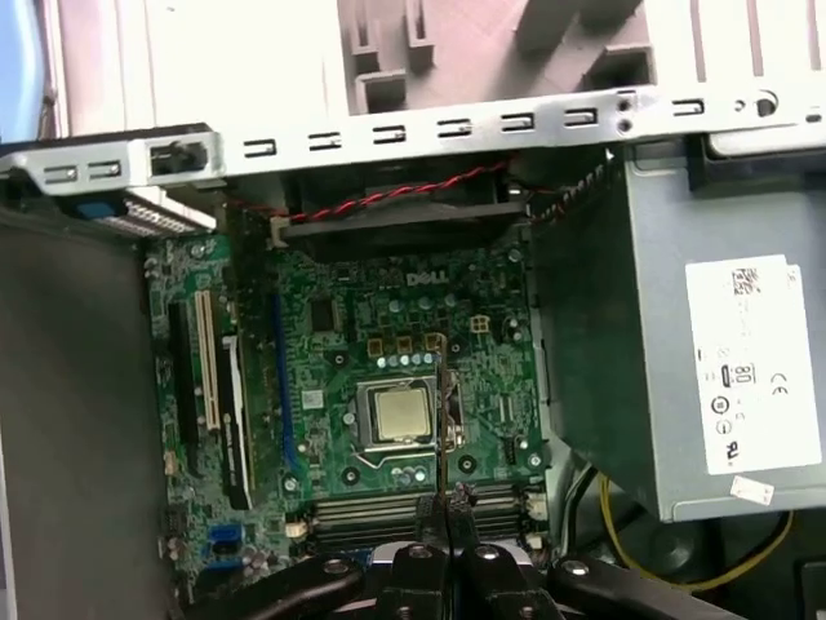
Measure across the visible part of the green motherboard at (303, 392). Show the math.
Physical span ~ 24.3 cm
Edge pixels: (158, 403), (536, 376)
Span in the image = sqrt((536 - 158)**2 + (403 - 376)**2) = 379 px
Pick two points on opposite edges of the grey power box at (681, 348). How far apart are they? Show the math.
Physical span ~ 13.4 cm
Edge pixels: (681, 155), (681, 519)
Span in the image = 519 - 155 = 364 px
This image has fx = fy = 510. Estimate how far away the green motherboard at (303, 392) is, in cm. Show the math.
Depth = focal length * physical span / span in the image = 510 * 24.3 / 379 = 32.7 cm
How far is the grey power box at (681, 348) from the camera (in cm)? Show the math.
Depth = focal length * physical span / span in the image = 510 * 13.4 / 364 = 18.8 cm
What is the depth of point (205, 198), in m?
0.235
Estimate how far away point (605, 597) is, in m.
0.099
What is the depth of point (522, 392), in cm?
32.9
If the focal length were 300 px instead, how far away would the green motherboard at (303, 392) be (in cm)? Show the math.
Depth = focal length * physical span / span in the image = 300 * 24.3 / 379 = 19.2 cm
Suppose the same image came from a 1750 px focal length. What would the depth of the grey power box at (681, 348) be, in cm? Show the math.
Depth = focal length * physical span / span in the image = 1750 * 13.4 / 364 = 64.4 cm
